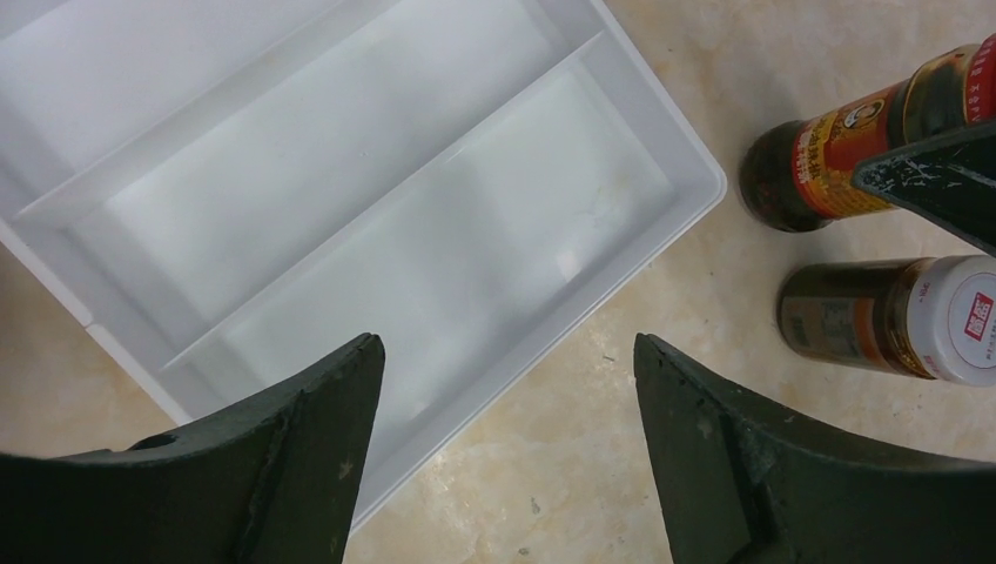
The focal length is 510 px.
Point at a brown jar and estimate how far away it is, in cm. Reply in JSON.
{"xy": [890, 316], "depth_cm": 24.4}
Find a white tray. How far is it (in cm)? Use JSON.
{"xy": [305, 173], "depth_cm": 25.2}
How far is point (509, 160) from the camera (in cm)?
27.7
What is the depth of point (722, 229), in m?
0.310
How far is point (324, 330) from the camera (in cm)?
25.3
